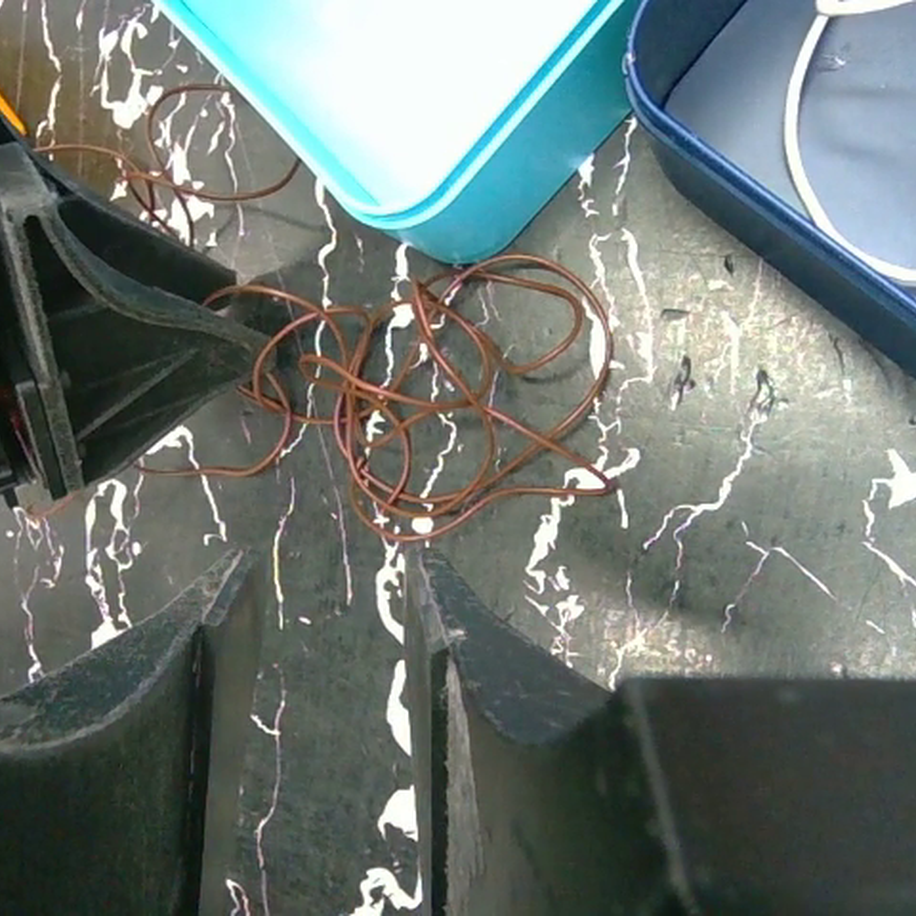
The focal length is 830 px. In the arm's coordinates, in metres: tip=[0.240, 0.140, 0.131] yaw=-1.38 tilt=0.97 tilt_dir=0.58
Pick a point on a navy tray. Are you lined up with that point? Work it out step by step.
Navy tray: at (913, 77)
Where the gripper would land if it went straight down: (527, 522)
Error right in the image ~ 0.100 m
Error up in the image ~ 0.114 m
Image right, in the arm's axes = (cos(yaw), sin(yaw)) = (cos(-1.38), sin(-1.38)) = (0.190, -0.982)
Image up, in the arm's axes = (-sin(yaw), cos(yaw)) = (0.982, 0.190)
Move = error right * image right + error up * image up = 0.100 * (0.190, -0.982) + 0.114 * (0.982, 0.190) = (0.131, -0.077) m
Goal = tip + move = (0.240, 0.140) + (0.131, -0.077) = (0.371, 0.063) m
Distance to move = sqrt(0.131**2 + (-0.077)**2) = 0.152 m
Lined up (within 0.02 m)? 0.152 >= 0.02, so no
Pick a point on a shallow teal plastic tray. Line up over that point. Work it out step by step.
Shallow teal plastic tray: at (445, 104)
Where the gripper would land if it went straight down: (527, 522)
Error right in the image ~ -0.023 m
Error up in the image ~ 0.132 m
Image right, in the arm's axes = (cos(yaw), sin(yaw)) = (cos(-1.38), sin(-1.38)) = (0.190, -0.982)
Image up, in the arm's axes = (-sin(yaw), cos(yaw)) = (0.982, 0.190)
Move = error right * image right + error up * image up = -0.023 * (0.190, -0.982) + 0.132 * (0.982, 0.190) = (0.125, 0.048) m
Goal = tip + move = (0.240, 0.140) + (0.125, 0.048) = (0.365, 0.188) m
Distance to move = sqrt(0.125**2 + 0.048**2) = 0.134 m
Lined up before moving (within 0.02 m)? 0.134 >= 0.02, so no
